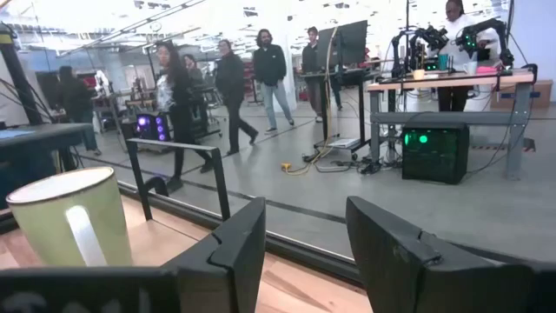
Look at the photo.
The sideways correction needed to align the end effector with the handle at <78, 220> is 19.6 centimeters to the left.
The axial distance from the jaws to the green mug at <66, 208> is 13.7 centimeters.
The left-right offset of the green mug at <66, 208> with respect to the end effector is 21.5 centimeters to the left.
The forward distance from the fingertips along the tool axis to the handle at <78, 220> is 12.5 centimeters.
